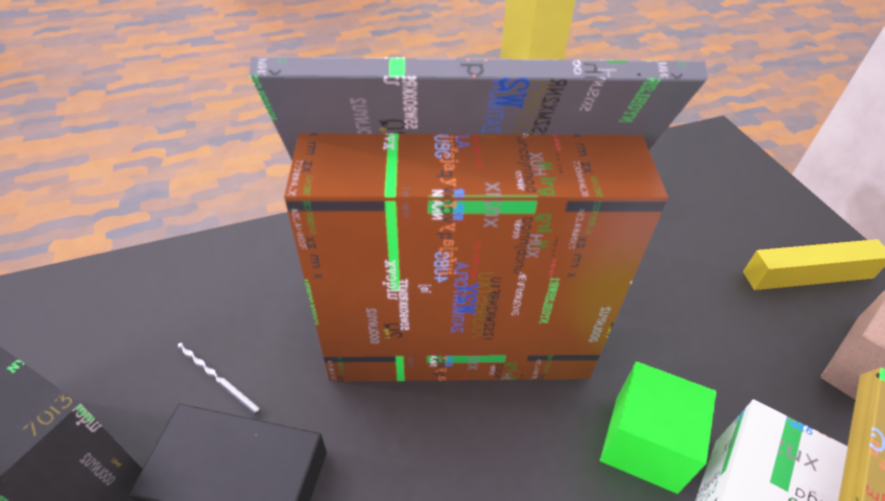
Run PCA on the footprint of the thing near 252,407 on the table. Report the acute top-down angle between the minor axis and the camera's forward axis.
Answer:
37 deg
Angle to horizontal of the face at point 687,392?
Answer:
0 deg
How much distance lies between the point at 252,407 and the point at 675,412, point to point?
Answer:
7.2 in
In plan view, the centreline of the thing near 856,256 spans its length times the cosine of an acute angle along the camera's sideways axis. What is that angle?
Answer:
8 deg
